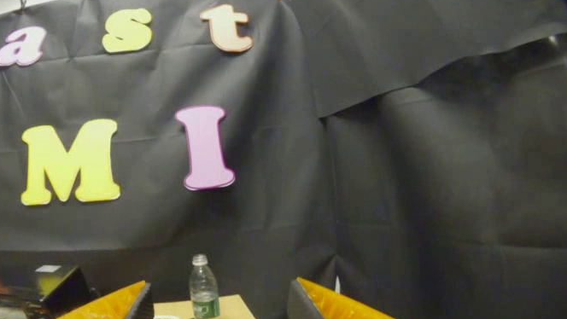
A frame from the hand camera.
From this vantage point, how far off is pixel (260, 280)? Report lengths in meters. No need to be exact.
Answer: 0.87
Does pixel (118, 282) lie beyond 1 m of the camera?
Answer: No
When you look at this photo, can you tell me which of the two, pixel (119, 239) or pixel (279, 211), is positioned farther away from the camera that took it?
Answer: pixel (279, 211)
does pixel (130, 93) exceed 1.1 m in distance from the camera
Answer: No
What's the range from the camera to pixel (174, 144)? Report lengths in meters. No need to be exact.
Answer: 0.84
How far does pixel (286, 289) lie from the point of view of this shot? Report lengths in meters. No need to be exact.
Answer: 0.90
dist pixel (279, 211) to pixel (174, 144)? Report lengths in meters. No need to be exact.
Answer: 0.44
